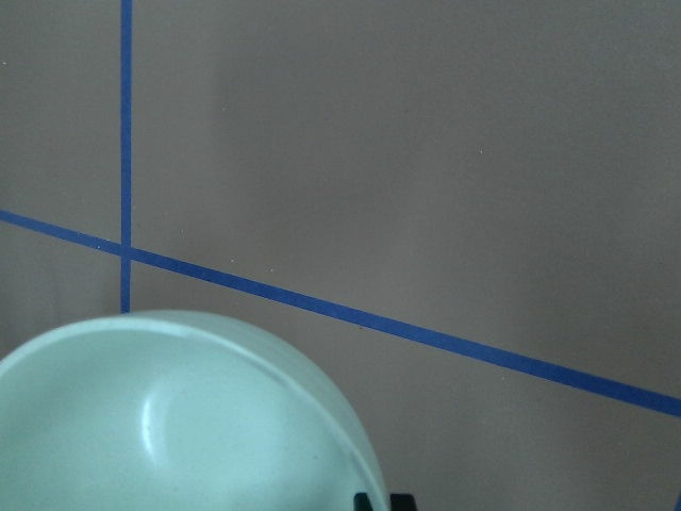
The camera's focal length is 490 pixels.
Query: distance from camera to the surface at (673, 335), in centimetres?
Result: about 25 centimetres
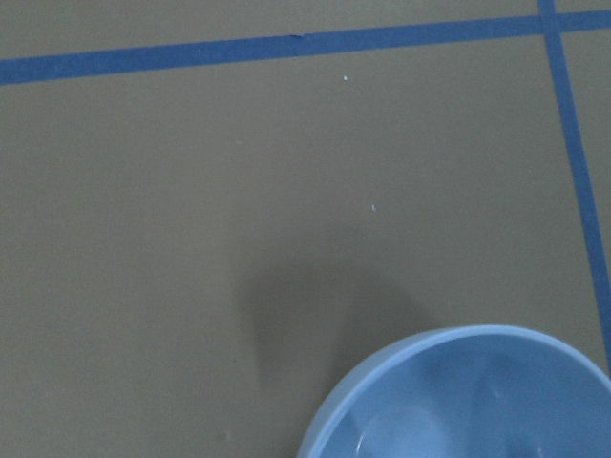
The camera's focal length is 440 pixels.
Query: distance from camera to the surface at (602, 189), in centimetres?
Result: about 23 centimetres
